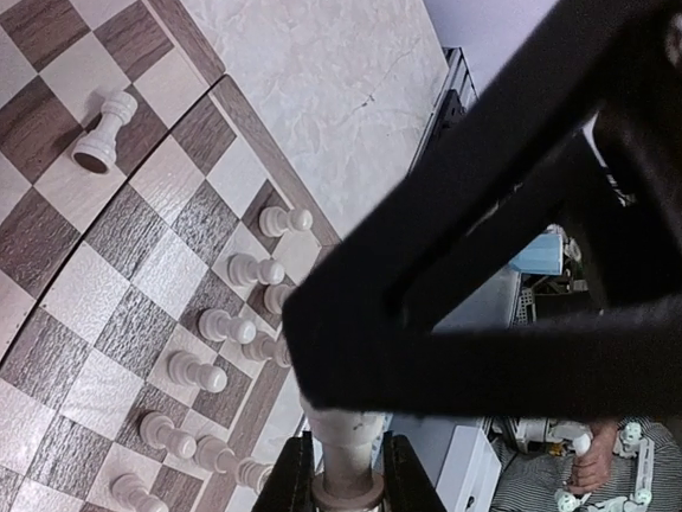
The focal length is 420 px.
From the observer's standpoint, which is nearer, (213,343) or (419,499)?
(419,499)

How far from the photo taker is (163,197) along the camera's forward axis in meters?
0.170

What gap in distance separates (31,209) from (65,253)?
0.021m

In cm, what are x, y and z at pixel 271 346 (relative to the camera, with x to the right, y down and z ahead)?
(-3.6, 4.7, 21.0)

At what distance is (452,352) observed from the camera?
0.043 m

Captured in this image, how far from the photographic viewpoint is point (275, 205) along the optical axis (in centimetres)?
23.0

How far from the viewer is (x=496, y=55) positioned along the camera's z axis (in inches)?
23.34

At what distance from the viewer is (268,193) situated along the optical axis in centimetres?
22.5

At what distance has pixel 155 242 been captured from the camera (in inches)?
6.57

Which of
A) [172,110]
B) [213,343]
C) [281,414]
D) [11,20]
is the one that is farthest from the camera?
[281,414]

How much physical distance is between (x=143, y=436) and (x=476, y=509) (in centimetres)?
68.4

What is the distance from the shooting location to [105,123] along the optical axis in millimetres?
137

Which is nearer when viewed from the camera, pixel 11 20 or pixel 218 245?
pixel 11 20

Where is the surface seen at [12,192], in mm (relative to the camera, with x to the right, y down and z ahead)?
(-115, -21, 114)

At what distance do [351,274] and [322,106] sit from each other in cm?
28.2

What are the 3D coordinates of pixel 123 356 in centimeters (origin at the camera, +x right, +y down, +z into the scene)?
(-8.9, 4.2, 15.4)

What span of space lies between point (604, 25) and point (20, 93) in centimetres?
16.8

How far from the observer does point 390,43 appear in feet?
1.310

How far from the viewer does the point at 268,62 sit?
0.255 metres

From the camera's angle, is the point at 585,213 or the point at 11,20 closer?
the point at 585,213

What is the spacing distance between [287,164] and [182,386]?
134 millimetres

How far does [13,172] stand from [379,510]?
15.4 centimetres

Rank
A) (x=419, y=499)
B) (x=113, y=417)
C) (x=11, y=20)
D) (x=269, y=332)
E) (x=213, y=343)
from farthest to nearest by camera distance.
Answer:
(x=269, y=332)
(x=213, y=343)
(x=113, y=417)
(x=11, y=20)
(x=419, y=499)
